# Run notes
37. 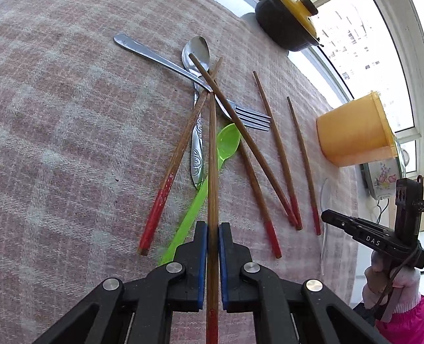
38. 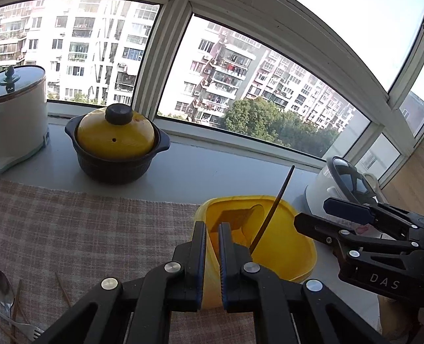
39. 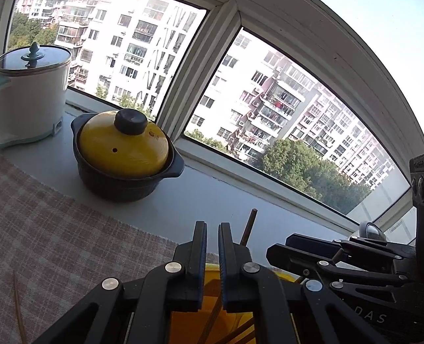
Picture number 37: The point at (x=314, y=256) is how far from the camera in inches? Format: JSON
{"result_in": 10.1}

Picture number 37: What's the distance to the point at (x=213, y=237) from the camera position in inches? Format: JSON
{"result_in": 4.5}

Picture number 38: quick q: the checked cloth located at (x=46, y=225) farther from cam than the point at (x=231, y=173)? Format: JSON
{"result": false}

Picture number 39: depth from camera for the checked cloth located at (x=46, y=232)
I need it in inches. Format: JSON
{"result_in": 7.8}

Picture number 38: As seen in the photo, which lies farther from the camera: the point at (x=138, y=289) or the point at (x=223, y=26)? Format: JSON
{"result": "point at (x=223, y=26)"}

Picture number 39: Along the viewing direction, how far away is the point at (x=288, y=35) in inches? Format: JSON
{"result_in": 10.8}

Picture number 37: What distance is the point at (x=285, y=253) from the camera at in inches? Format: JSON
{"result_in": 8.5}

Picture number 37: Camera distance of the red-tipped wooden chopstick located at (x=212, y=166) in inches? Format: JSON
{"result_in": 5.4}

